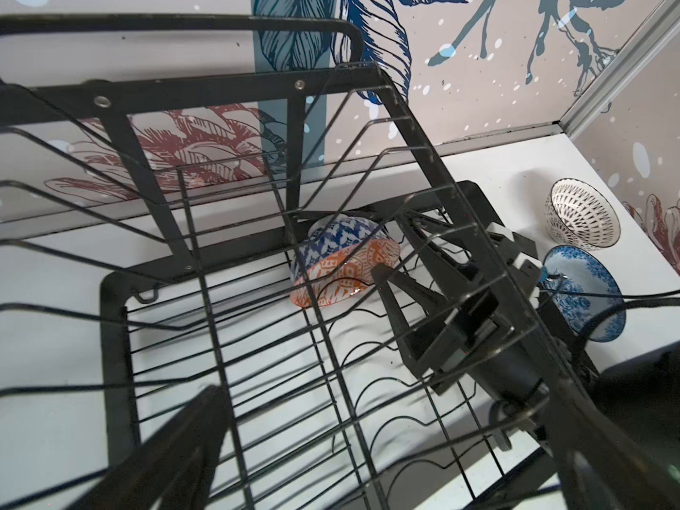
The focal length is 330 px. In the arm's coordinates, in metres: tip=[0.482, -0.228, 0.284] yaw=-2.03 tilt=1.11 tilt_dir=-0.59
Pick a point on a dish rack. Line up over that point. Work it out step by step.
Dish rack: pixel (335, 452)
Going straight down, the gripper lands at: (306, 446)
Error right in the image: about 0.027 m
Error up in the image: about -0.003 m
Image right, in the arm's axes = (cos(yaw), sin(yaw)) = (cos(-2.03), sin(-2.03)) = (-0.443, -0.896)
Image up, in the arm's axes = (-sin(yaw), cos(yaw)) = (0.896, -0.443)
Move = error right * image right + error up * image up = 0.027 * (-0.443, -0.896) + (-0.003) * (0.896, -0.443) = (-0.015, -0.023) m
Goal = tip + move = (0.482, -0.228) + (-0.015, -0.023) = (0.467, -0.251) m
Length of the move = sqrt((-0.015)^2 + (-0.023)^2) = 0.027 m
Already lined up (within 0.02 m)? 0.027 >= 0.02, so no
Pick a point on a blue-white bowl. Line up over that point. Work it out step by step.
Blue-white bowl: pixel (568, 262)
Going straight down, the gripper lands at: (306, 446)
Error right in the image: about 0.332 m
Error up in the image: about 0.199 m
Image right, in the arm's axes = (cos(yaw), sin(yaw)) = (cos(-2.03), sin(-2.03)) = (-0.443, -0.896)
Image up, in the arm's axes = (-sin(yaw), cos(yaw)) = (0.896, -0.443)
Move = error right * image right + error up * image up = 0.332 * (-0.443, -0.896) + 0.199 * (0.896, -0.443) = (0.031, -0.386) m
Goal = tip + move = (0.482, -0.228) + (0.031, -0.386) = (0.513, -0.614) m
Length of the move = sqrt(0.031^2 + (-0.386)^2) = 0.387 m
Already lined up (within 0.02 m)? 0.387 >= 0.02, so no
